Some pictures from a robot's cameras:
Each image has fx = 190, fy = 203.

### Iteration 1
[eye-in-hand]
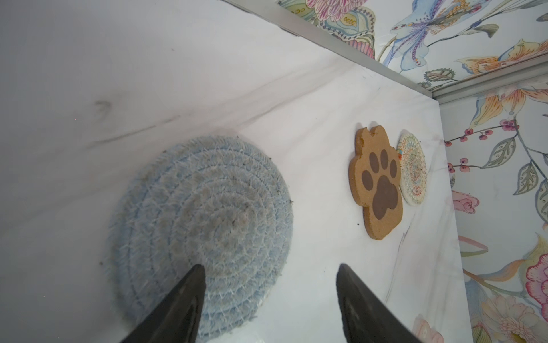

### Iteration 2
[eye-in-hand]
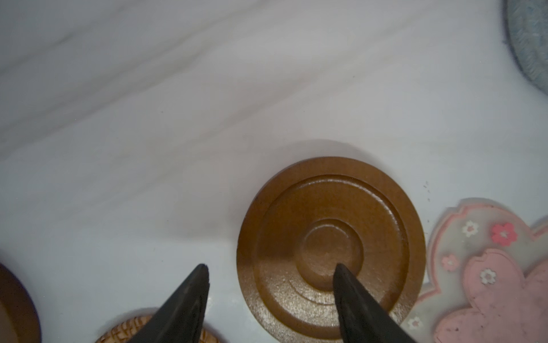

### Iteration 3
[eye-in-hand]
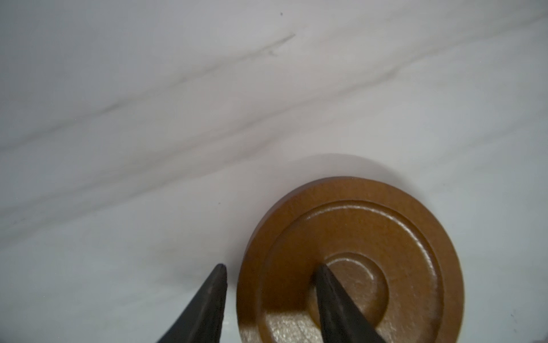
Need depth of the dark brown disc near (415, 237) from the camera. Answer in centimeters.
around 9.3 cm
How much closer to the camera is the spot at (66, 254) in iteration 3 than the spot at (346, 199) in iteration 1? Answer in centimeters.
9.6 cm
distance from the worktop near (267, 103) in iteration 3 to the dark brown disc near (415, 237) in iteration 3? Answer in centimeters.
around 9.5 cm
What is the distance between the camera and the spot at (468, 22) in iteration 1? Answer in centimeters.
around 28.0 cm
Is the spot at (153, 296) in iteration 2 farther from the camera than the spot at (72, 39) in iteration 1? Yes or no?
yes
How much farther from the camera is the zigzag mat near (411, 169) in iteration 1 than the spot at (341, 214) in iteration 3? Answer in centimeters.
19.8 cm
